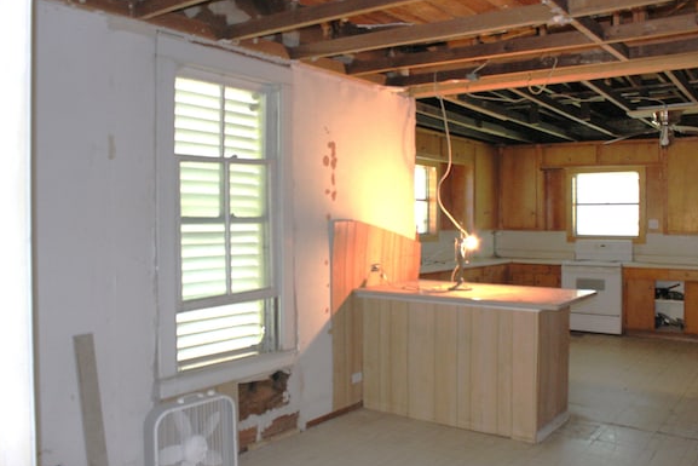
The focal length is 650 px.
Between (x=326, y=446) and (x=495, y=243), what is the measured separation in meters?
5.58

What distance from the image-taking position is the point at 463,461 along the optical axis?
3584 mm

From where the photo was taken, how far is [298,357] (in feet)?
13.2

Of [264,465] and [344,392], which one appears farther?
[344,392]

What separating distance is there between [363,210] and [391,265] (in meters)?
0.54

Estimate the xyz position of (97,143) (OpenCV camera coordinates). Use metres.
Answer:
(-1.15, -0.41, 2.93)

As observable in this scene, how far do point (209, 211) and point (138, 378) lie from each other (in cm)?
94

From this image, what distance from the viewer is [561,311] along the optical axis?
166 inches

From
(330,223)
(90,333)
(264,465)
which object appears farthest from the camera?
(330,223)

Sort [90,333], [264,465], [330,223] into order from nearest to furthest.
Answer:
[90,333] → [264,465] → [330,223]

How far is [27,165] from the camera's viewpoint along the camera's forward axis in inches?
53.3

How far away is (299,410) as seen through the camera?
160 inches

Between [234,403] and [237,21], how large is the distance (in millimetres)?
2078

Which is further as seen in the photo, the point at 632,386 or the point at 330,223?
the point at 632,386

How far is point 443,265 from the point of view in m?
7.10

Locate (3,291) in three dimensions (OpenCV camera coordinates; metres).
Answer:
(-0.71, 0.12, 1.32)

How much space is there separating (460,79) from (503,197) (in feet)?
14.7

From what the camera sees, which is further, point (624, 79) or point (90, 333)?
point (624, 79)

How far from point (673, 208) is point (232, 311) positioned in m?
6.00

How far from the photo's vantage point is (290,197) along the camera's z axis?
3951 millimetres

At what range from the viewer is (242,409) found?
3.67 m

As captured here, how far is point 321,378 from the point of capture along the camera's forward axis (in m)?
4.23

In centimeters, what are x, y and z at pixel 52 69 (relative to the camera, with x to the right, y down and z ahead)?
(-127, -70, 275)
